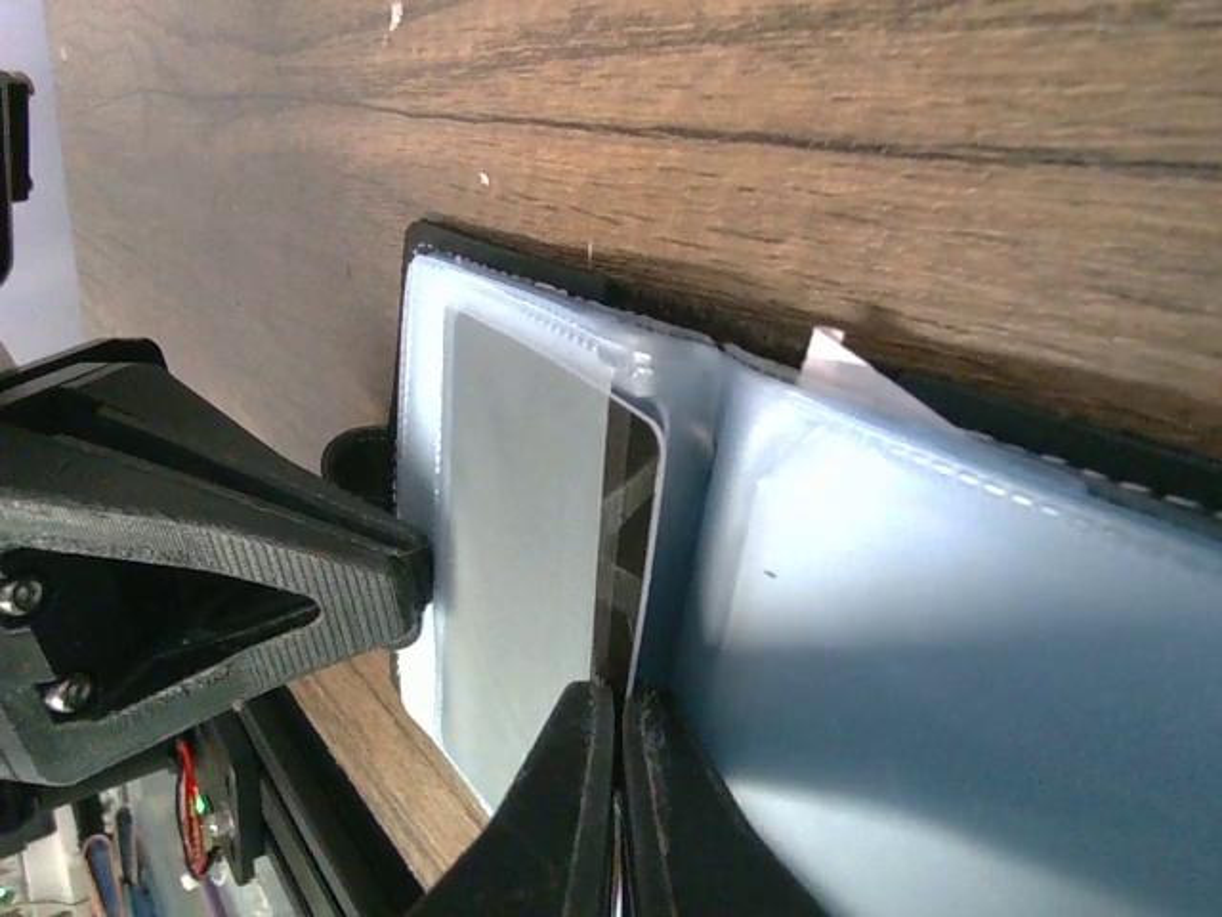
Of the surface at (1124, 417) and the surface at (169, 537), the surface at (1124, 417) is lower.
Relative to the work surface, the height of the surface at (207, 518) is 4.2 cm.
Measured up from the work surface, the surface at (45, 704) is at 6.6 cm.
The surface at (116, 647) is 5.4 cm above the work surface.
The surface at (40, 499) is 6.3 cm above the work surface.
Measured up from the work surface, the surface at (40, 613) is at 6.5 cm.
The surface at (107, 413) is 4.9 cm above the work surface.
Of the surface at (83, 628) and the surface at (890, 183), the surface at (83, 628) is higher.
